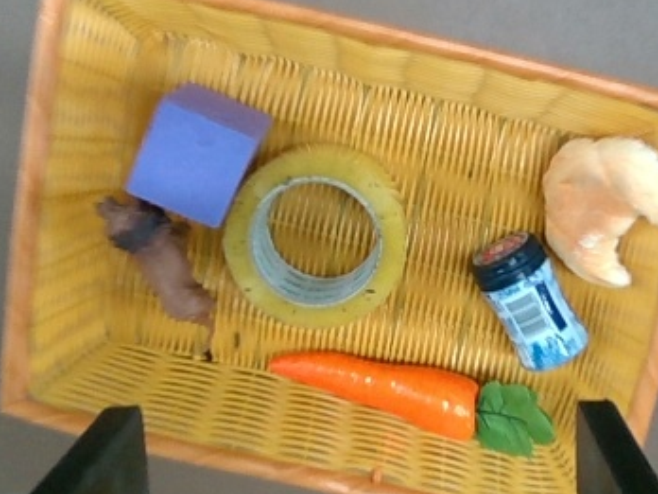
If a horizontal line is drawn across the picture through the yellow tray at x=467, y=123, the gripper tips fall below it.
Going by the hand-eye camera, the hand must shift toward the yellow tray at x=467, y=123 up.
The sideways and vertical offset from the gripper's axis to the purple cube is 10.3cm left and 3.7cm up.
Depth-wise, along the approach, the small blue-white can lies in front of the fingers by 27.4cm.
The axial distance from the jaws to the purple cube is 25.3cm.
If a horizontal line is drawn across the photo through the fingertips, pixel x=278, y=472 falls below it.
